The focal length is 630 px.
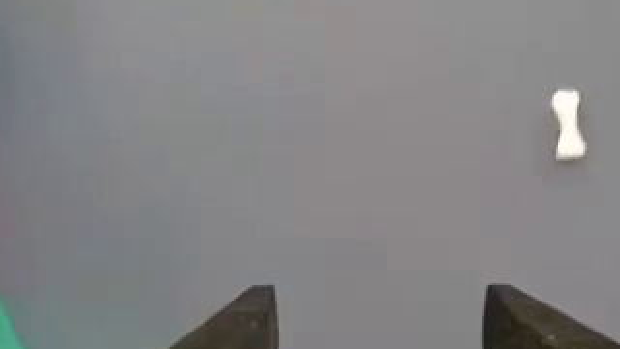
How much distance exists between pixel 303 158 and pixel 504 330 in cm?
16.2

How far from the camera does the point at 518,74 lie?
0.24 metres

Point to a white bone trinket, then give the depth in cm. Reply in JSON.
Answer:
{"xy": [570, 126], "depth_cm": 21.9}

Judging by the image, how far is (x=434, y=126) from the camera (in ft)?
0.79

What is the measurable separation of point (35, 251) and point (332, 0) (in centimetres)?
17.1

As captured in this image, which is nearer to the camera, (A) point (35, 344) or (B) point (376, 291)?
(B) point (376, 291)

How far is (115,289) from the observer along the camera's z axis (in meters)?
0.26

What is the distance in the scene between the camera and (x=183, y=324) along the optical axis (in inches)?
9.42

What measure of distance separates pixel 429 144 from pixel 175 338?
121 millimetres

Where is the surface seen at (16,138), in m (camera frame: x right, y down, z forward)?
(-0.143, -0.017, 0.310)

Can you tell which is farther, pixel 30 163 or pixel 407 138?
pixel 30 163

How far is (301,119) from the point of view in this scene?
0.26 metres

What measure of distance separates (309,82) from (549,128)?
9.9 centimetres

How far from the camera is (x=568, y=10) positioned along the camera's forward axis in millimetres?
243

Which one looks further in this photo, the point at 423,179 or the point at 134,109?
the point at 134,109

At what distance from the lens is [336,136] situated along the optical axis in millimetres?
252

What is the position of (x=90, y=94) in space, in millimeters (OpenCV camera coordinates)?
(-105, -38, 307)

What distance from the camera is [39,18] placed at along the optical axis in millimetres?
342
